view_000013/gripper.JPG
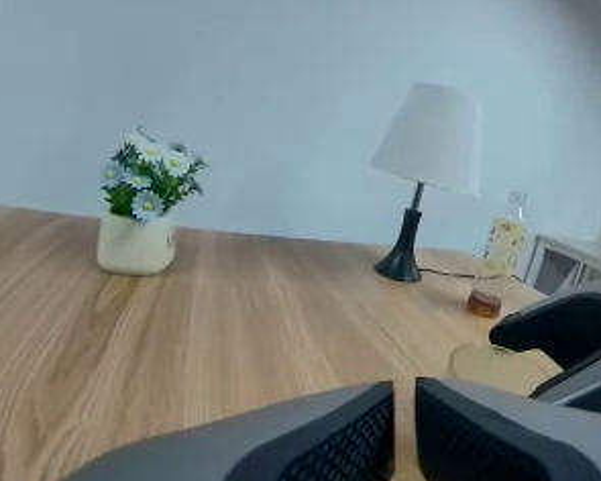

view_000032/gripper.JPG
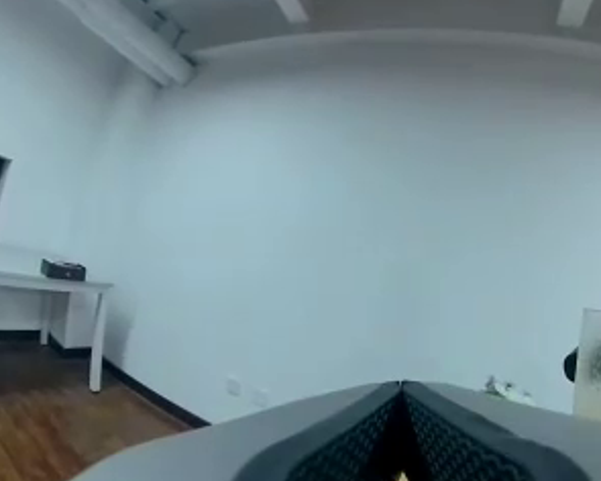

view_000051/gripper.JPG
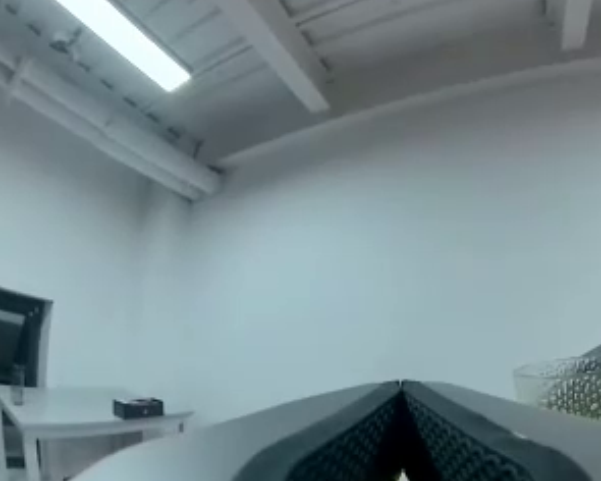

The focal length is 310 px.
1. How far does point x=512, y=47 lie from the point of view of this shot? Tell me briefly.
Depth: 140.0 centimetres.
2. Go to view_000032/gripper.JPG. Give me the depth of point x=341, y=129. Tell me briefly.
Depth: 174.7 centimetres.
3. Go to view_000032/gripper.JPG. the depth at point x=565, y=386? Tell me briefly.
Around 97.1 centimetres.
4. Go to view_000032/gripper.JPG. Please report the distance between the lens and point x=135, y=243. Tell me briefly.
Roughly 244.6 centimetres.
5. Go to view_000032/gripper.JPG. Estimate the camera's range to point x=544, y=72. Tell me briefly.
I'd estimate 119.9 centimetres.
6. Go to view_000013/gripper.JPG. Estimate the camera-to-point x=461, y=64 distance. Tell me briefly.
Close to 118.6 centimetres.
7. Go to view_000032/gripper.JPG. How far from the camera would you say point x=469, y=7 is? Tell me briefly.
Somewhere near 135.7 centimetres.
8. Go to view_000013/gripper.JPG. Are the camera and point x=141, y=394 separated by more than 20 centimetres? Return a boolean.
True
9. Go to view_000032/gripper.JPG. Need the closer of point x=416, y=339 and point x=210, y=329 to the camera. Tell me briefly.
Point x=416, y=339, by the look of it.
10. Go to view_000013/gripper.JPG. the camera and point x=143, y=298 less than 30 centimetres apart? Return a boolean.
False
